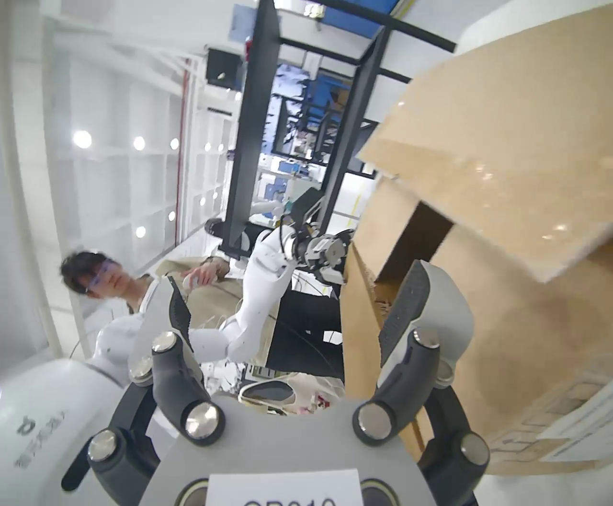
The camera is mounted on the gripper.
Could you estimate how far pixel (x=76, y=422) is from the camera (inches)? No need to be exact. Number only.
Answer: 11
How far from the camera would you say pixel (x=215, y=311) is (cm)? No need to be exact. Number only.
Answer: 85
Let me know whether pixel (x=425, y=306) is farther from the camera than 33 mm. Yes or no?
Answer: yes
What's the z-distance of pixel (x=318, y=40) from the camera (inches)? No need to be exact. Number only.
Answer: 131
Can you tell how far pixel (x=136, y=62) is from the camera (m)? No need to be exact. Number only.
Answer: 3.65
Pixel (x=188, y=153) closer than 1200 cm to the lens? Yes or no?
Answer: yes
